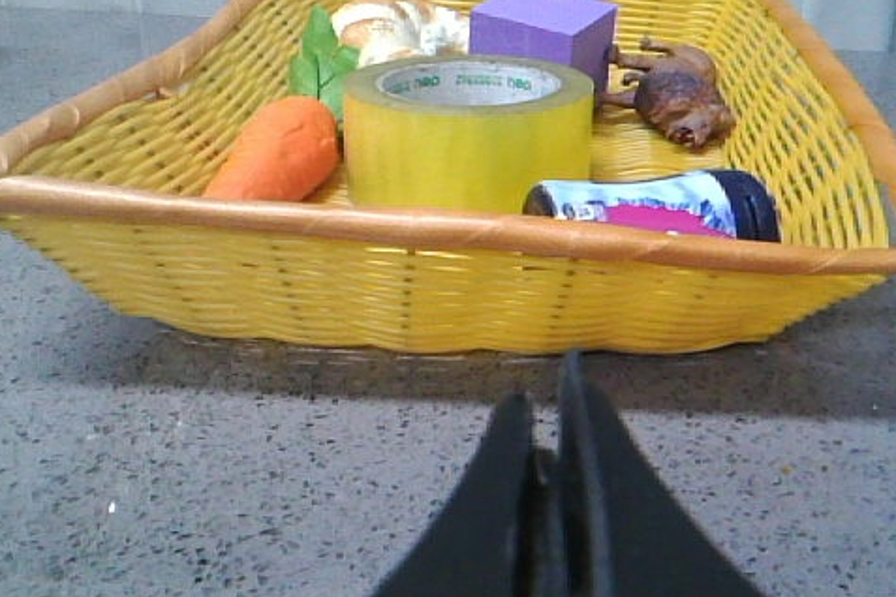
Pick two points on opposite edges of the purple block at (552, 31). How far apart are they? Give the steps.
Real size ≈ 7.5 cm
Opposite edges: (476, 8), (609, 49)
Size in the image = √((609 − 476)² + (49 − 8)²) = 139 px
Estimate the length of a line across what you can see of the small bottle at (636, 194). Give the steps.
Real size ≈ 8.0 cm
Opposite edges: (537, 185), (777, 209)
Size in the image = √((777 − 537)² + (209 − 185)²) = 241 px
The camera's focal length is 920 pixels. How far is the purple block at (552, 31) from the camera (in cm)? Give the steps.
Distance from the camera = focal length × real size / size in the image = 920 × 7.5 / 139 = 49.6 cm
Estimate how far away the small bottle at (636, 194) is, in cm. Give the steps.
Distance from the camera = focal length × real size / size in the image = 920 × 8.0 / 241 = 30.5 cm
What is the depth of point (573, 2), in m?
0.502
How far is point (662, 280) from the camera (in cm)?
26.3
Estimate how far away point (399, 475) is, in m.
0.253
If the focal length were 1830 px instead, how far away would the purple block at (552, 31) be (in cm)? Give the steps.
Distance from the camera = focal length × real size / size in the image = 1830 × 7.5 / 139 = 98.7 cm
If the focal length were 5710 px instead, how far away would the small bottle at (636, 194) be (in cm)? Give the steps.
Distance from the camera = focal length × real size / size in the image = 5710 × 8.0 / 241 = 189.5 cm
